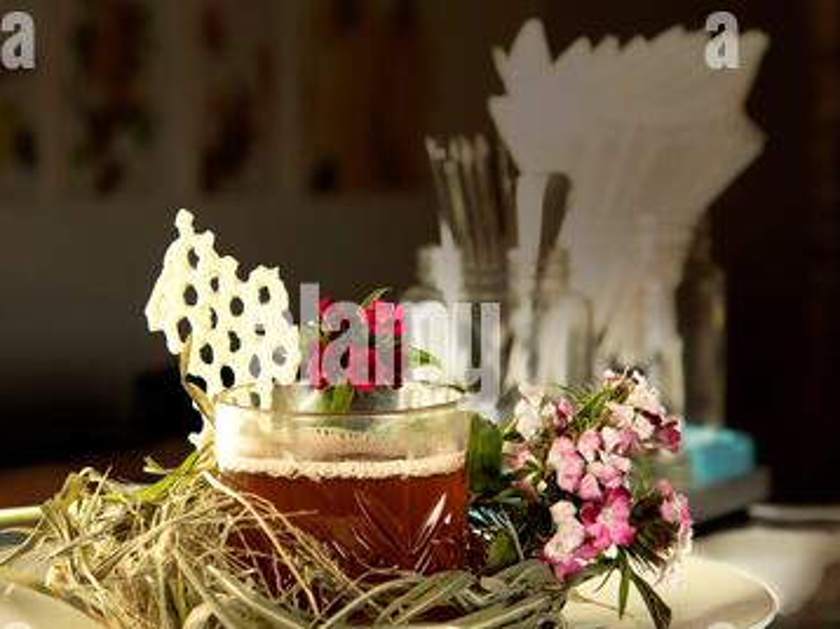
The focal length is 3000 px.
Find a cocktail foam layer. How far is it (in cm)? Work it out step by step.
Position in the image: (346, 465)
Endpoints: (219, 465), (463, 465)
Span in the image = 463 - 219 = 244 px
Real span: about 8.0 cm
Distance = focal length * real span / span in the image = 3000 * 8.0 / 244 = 98.4 cm
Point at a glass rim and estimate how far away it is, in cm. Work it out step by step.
Position in the image: (350, 411)
Endpoints: (212, 402), (463, 400)
Span in the image = sqrt((463 - 212)^2 + (402 - 400)^2) = 251 px
Real span: about 8.5 cm
Distance = focal length * real span / span in the image = 3000 * 8.5 / 251 = 101.6 cm
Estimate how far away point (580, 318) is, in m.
1.41
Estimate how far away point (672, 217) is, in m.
1.48
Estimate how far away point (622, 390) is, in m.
1.02
